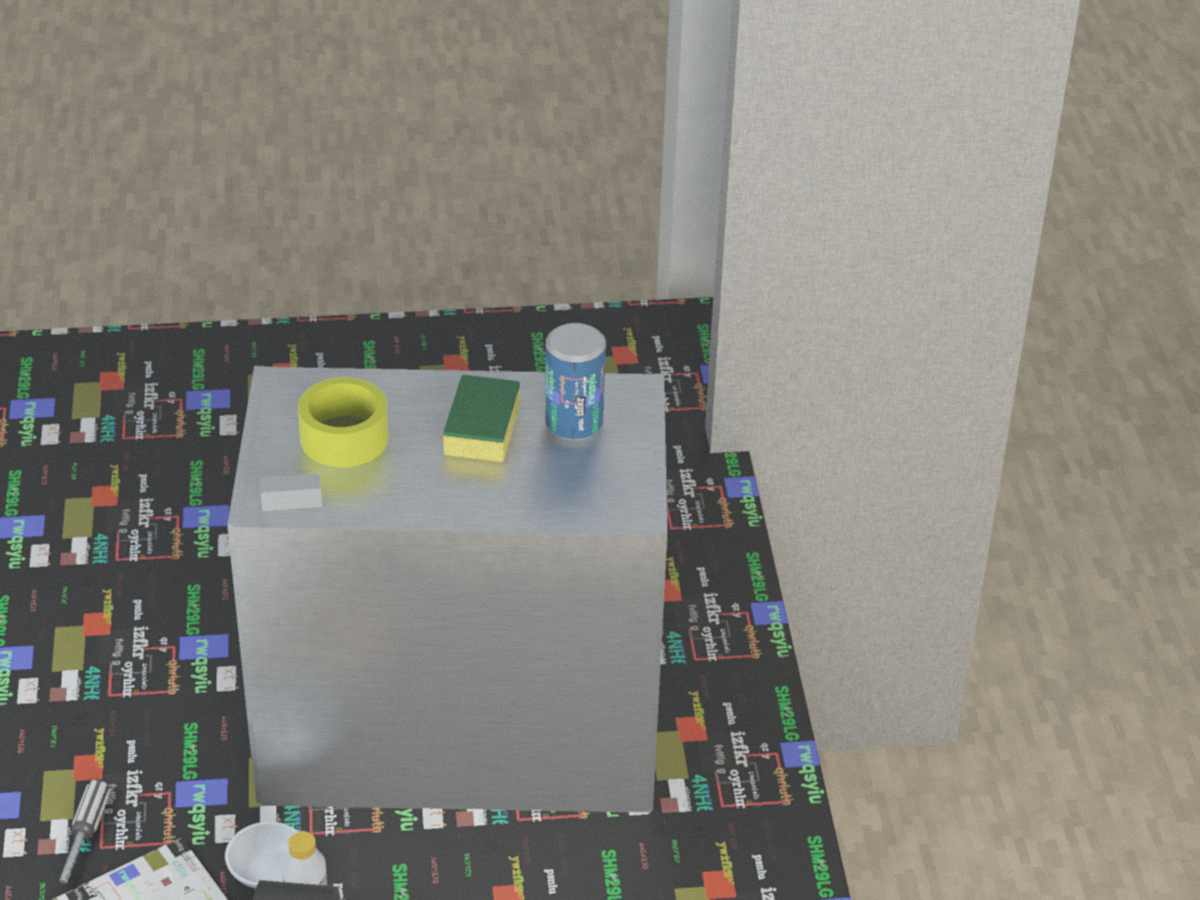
Pick the nearer of point <1173, 440> and the bottle @ <303, 861>.
Options: the bottle @ <303, 861> | point <1173, 440>
the bottle @ <303, 861>
How much is the distance from point <59, 185> to the bottle @ <303, 861>?
Options: 5.48 m | 2.57 m | 11.69 m
2.57 m
For the log: distance between point <1173, 440> and the can @ <575, 381>?
Options: 3.59 m | 1.18 m | 0.68 m | 2.06 m
2.06 m
How far into the scene is the can @ <575, 381>, counting from the camera?
Options: 9.20 m | 4.17 m | 6.19 m | 2.80 m
2.80 m
how far away is the bowl @ <259, 852> from the camera in this shot
Options: 2.99 m | 1.62 m | 0.88 m
2.99 m
Estimate the true distance between the bowl @ <259, 852> and point <510, 567>.
Options: 0.24 m | 0.50 m
0.50 m
